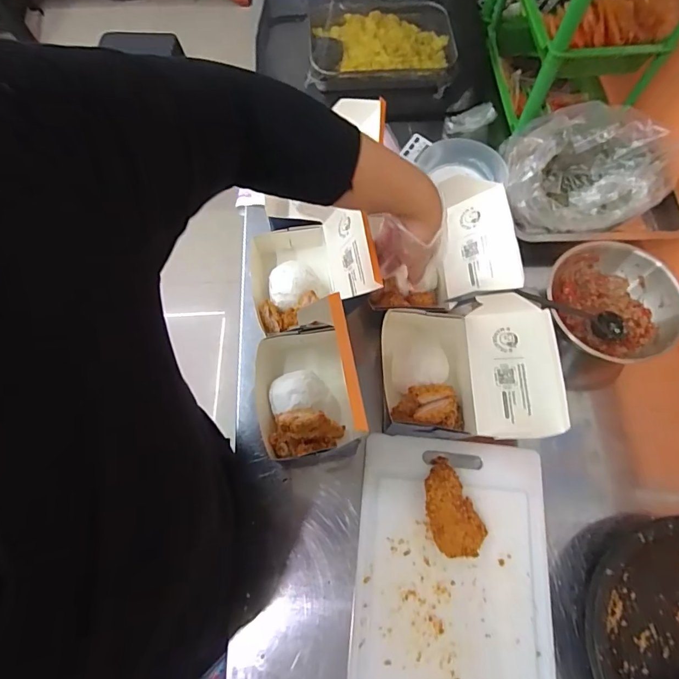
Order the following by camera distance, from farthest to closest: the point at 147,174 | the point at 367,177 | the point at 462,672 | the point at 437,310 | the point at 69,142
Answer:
the point at 437,310
the point at 462,672
the point at 367,177
the point at 147,174
the point at 69,142

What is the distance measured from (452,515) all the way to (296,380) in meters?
0.27

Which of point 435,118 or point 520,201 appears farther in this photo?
point 435,118

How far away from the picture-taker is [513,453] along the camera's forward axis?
625 mm

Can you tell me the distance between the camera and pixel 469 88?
86.7 cm

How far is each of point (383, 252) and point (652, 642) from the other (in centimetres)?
58.3

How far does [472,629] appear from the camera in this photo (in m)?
0.54

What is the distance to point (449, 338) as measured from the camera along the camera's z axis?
66.2 centimetres

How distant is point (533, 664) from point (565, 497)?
64.1 centimetres

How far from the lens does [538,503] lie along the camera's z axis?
2.005 feet

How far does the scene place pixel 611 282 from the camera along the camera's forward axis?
0.71 metres

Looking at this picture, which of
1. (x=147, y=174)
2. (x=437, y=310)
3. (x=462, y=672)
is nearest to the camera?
(x=147, y=174)

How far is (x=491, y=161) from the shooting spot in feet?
2.50

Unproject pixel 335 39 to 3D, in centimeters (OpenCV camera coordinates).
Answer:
(-0.8, -61.7, 89.7)

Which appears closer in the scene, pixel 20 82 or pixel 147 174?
pixel 20 82

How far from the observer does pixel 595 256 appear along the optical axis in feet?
2.28

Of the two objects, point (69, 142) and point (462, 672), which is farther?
point (462, 672)

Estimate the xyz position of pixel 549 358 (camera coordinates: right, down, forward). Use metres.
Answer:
(0.290, 0.026, 0.602)

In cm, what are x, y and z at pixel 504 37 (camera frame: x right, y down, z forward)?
(35.0, -64.3, 92.8)

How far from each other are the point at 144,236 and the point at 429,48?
818 mm

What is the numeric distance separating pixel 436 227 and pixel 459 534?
1.246 ft

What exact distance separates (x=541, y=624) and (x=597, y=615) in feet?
0.23

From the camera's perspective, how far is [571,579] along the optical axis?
22.78 inches
